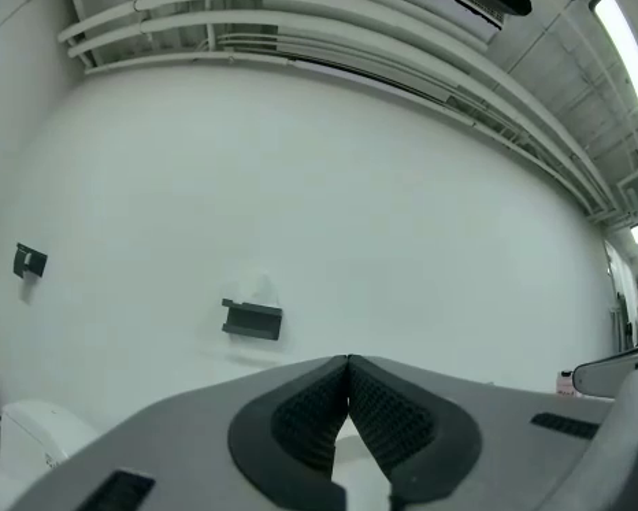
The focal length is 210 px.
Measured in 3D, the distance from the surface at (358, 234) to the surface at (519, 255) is one hundred five centimetres.
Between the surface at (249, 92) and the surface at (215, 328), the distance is one hundred nineteen centimetres.
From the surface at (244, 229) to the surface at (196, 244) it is eighteen centimetres.
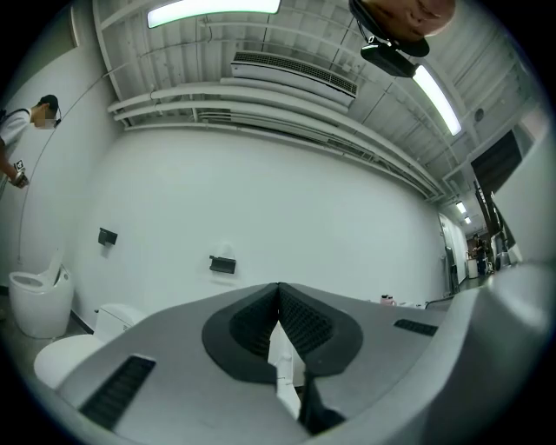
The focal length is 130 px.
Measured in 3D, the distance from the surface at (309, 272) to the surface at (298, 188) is seventy-seven centimetres.
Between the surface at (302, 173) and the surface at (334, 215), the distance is fifty-four centimetres.
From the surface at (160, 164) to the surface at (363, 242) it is two hundred twenty-three centimetres.
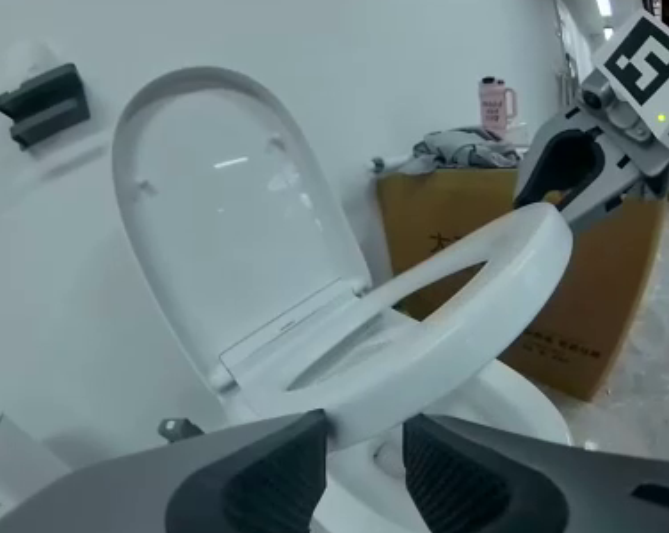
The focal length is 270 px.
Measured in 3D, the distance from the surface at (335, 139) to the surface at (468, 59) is ninety-eight centimetres.
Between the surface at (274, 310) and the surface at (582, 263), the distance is sixty-nine centimetres.
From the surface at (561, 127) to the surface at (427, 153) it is sixty centimetres.
